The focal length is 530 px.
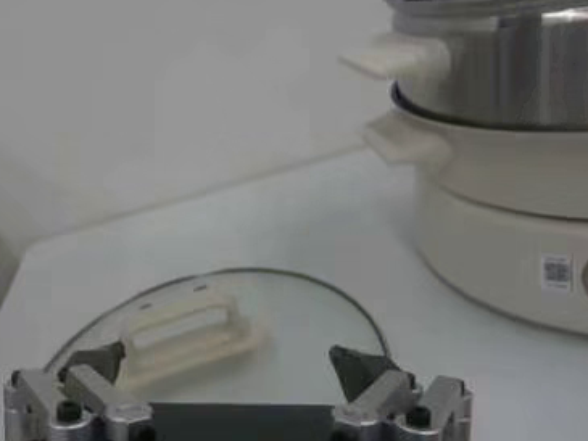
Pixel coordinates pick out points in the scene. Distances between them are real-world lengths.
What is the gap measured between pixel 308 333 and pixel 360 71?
0.198 metres

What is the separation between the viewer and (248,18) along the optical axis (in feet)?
2.059

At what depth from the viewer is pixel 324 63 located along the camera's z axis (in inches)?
26.44

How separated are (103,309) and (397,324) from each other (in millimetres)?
271

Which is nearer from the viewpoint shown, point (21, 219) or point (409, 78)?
point (409, 78)

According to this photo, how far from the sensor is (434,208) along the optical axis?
42.2 centimetres

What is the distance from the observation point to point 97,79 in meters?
0.612

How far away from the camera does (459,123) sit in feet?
1.141

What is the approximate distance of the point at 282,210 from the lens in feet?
2.016

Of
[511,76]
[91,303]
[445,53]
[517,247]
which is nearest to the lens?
[511,76]

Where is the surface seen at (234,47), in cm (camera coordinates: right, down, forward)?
(-7.3, -20.8, 63.6)

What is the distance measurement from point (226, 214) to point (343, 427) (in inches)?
19.52

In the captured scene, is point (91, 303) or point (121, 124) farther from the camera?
point (121, 124)

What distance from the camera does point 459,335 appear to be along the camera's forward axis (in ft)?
1.301

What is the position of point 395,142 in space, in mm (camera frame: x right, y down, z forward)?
(69, -55, 388)

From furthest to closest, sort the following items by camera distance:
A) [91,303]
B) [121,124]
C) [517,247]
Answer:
1. [121,124]
2. [91,303]
3. [517,247]

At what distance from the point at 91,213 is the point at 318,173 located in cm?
30.3

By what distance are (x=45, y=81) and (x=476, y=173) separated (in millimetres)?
493

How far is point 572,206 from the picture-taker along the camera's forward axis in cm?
33.3

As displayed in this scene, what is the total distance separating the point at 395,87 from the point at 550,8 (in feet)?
0.501

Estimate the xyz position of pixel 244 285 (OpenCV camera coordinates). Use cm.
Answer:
(-4.8, 6.0, 49.2)

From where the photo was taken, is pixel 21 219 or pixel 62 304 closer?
pixel 62 304

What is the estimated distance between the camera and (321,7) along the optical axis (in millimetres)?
643
